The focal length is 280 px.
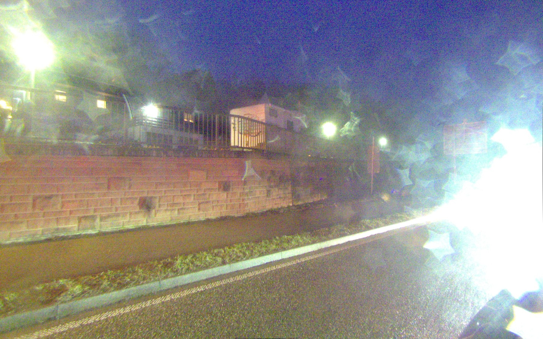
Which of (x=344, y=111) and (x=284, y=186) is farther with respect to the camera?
(x=344, y=111)

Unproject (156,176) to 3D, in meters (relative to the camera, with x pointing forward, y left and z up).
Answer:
(6.49, 2.58, -0.22)

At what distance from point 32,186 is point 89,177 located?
89 cm

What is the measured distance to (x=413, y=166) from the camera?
4958 cm

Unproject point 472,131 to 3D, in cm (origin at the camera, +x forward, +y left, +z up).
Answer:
(2360, -1720, 283)

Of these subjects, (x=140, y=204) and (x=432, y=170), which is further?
(x=432, y=170)

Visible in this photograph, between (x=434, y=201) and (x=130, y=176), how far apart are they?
37.8 ft

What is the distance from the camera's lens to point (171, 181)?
21.9 feet

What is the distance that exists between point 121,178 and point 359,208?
730 centimetres

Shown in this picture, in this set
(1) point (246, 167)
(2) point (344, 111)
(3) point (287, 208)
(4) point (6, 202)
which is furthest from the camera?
(2) point (344, 111)

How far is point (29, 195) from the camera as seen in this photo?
199 inches

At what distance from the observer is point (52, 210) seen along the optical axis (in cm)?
527

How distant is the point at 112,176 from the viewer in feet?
19.3

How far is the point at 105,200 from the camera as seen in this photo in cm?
584

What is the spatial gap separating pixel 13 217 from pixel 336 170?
1335cm

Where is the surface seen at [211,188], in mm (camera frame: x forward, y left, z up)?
(7344, 1479, -570)

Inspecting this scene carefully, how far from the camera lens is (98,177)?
576 cm

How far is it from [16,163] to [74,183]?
924 mm

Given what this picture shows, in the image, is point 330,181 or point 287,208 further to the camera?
point 330,181

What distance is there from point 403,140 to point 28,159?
60.8 meters

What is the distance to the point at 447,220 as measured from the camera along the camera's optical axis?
27.1ft

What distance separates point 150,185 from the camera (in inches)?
252

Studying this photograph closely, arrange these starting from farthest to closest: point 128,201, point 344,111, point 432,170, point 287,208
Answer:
point 344,111 → point 432,170 → point 287,208 → point 128,201
